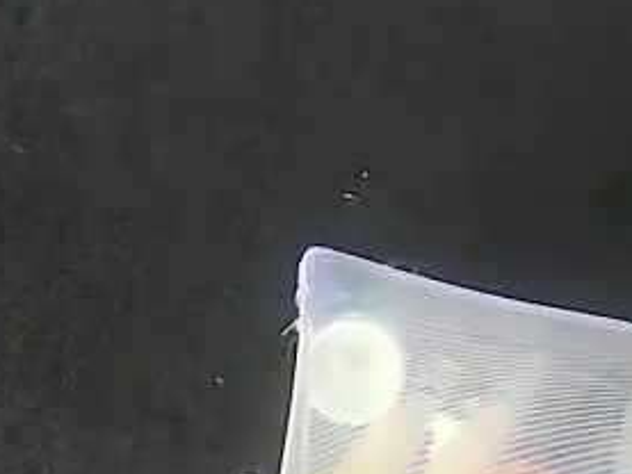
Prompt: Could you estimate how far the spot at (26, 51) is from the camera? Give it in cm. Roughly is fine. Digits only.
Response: 27

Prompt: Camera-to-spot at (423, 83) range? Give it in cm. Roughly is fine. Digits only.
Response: 27

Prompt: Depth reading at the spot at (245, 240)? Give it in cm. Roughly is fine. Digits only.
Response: 26

